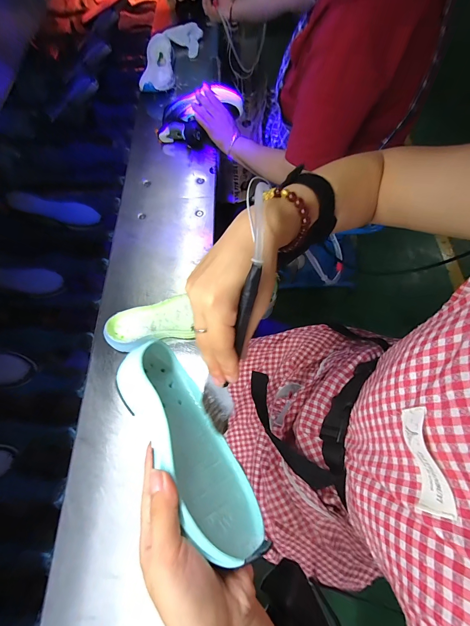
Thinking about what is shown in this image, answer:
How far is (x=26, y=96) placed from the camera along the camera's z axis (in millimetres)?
966

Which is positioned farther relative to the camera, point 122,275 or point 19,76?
point 19,76

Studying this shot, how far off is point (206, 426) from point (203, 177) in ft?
2.177

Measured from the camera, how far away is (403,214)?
268 millimetres

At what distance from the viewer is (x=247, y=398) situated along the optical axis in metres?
0.553

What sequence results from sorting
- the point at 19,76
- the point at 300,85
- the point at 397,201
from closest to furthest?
the point at 397,201, the point at 300,85, the point at 19,76

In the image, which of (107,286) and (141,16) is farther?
(141,16)

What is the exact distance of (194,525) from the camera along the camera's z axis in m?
0.190

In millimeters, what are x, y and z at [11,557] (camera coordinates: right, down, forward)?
(-370, 405, 473)

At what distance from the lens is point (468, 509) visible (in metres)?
0.164

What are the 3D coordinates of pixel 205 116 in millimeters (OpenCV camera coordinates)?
(-75, -498, 725)

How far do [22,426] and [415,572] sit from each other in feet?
2.115

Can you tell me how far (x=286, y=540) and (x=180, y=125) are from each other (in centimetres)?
92.1

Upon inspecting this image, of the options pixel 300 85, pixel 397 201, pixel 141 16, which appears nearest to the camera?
pixel 397 201

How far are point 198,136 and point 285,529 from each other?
85.9cm

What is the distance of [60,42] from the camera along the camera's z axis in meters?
1.124

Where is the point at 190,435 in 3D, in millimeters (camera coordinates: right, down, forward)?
(-40, 112, 261)

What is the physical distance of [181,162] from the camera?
77.9 cm

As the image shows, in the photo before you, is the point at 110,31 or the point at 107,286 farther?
the point at 110,31

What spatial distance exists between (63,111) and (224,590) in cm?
115.8

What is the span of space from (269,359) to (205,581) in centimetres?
38.6

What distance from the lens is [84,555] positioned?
1.433ft

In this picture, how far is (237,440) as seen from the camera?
56.3 centimetres
